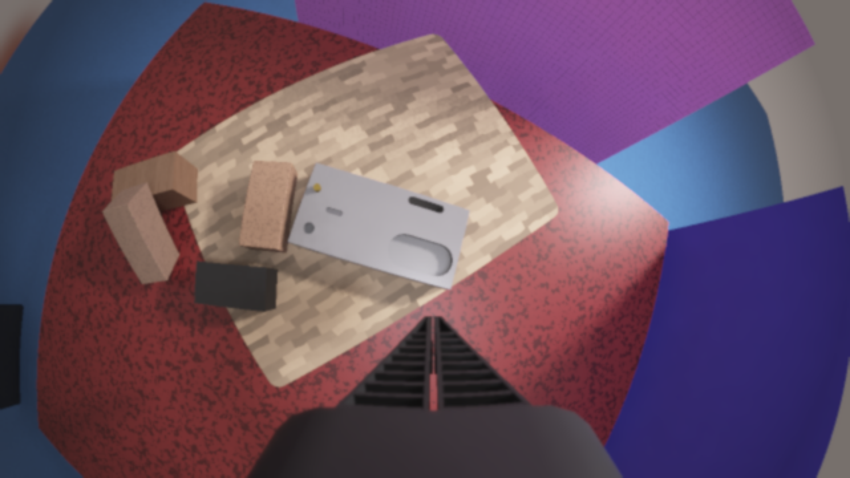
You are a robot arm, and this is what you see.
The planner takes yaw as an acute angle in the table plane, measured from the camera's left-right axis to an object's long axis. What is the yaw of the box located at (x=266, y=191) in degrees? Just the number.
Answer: 87
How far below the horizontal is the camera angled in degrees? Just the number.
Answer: 76
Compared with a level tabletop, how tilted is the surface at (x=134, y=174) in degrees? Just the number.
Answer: 0
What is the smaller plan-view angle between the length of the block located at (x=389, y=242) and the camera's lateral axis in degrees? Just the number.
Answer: 15
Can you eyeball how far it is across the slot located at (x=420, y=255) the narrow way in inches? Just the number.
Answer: 1.4
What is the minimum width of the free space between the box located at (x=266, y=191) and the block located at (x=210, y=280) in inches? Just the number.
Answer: 0.8
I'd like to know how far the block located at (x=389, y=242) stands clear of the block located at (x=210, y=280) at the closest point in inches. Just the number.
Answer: 1.3
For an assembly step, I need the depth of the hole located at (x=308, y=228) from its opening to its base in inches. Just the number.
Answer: 0.4
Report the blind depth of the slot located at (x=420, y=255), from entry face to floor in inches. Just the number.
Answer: 0.4
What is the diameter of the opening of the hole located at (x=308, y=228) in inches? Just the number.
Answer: 0.5
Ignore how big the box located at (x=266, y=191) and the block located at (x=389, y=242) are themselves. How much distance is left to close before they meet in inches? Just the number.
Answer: 0.3
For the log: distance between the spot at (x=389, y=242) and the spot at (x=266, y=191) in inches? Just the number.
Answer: 5.7
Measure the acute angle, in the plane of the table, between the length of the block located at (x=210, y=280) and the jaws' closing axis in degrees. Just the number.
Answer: 2
